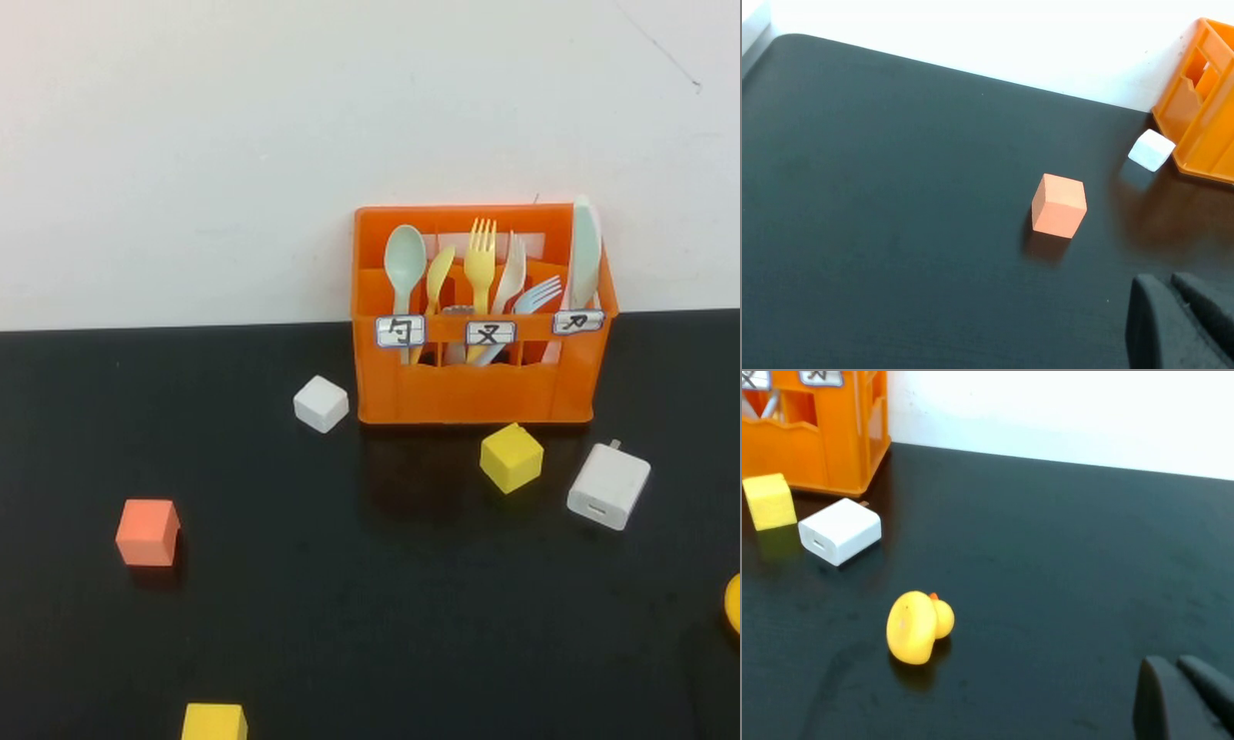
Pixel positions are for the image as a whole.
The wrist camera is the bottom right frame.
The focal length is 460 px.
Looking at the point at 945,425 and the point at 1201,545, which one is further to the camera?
the point at 945,425

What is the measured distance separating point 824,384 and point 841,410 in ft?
0.09

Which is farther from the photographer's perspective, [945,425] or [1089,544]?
[945,425]

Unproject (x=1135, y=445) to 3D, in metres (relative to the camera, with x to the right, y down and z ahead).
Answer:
(0.193, -0.156, 0.607)

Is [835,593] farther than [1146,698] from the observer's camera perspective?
Yes

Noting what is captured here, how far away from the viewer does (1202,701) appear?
9.2 centimetres

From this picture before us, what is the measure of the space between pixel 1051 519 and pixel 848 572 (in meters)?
0.22

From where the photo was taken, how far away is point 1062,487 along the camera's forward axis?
1.845 feet

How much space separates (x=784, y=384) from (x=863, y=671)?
0.27 meters

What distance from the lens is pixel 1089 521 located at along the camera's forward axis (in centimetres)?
51.5

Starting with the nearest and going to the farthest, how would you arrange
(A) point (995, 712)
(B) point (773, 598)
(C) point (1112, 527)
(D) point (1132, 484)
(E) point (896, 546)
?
(A) point (995, 712) < (B) point (773, 598) < (E) point (896, 546) < (C) point (1112, 527) < (D) point (1132, 484)

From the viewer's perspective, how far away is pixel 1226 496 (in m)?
0.59

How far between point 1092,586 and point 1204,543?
160 millimetres

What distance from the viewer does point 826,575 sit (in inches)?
16.02

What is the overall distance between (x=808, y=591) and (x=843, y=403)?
0.18m

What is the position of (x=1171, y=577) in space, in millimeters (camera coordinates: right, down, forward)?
(181, 11, 457)

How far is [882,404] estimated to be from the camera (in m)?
0.53

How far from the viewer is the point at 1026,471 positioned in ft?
1.91

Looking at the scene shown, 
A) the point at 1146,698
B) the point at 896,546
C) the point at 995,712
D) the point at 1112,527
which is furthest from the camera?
the point at 1112,527

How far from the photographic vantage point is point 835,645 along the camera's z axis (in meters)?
0.35

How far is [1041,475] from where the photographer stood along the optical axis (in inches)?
22.78

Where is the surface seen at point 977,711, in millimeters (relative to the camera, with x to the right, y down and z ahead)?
(-6, 101, 325)

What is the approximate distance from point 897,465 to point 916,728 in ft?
1.12
